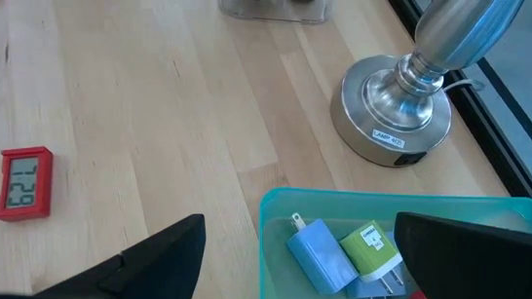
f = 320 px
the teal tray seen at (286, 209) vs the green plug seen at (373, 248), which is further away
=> teal tray
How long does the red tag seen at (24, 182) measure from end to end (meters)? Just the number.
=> 0.064
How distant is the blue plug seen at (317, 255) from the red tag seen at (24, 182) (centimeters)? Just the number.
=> 25.9
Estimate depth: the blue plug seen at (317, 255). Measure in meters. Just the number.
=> 0.254
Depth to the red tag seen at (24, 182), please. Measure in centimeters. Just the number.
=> 27.4
